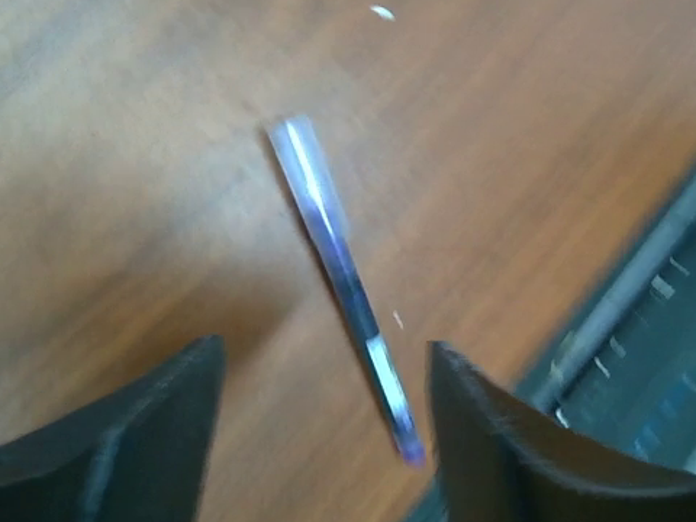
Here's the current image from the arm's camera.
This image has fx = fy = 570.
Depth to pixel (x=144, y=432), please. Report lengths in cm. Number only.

9.1

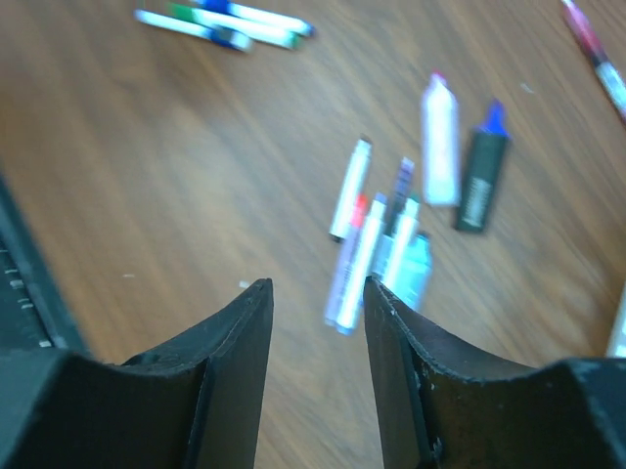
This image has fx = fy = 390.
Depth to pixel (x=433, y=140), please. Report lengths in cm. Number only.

28.7

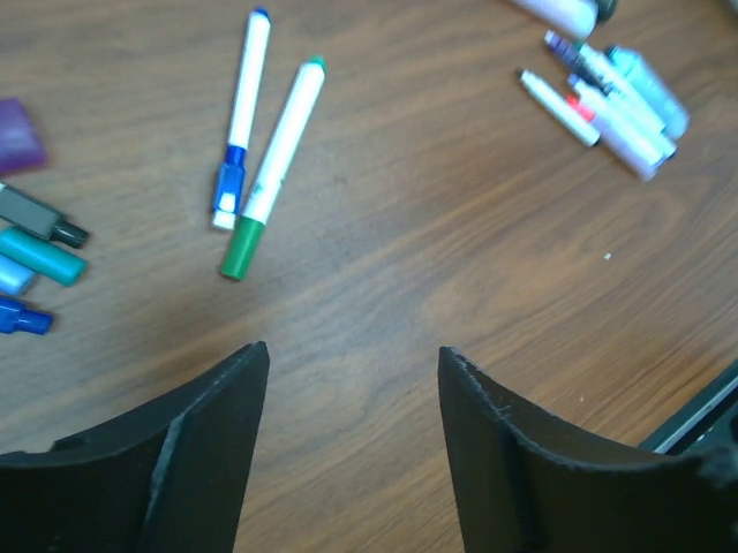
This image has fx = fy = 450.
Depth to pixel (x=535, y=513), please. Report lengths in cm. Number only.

6.1

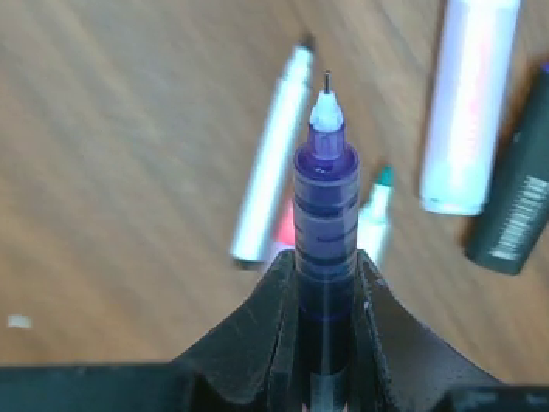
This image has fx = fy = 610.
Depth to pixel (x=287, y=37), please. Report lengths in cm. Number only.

20.8

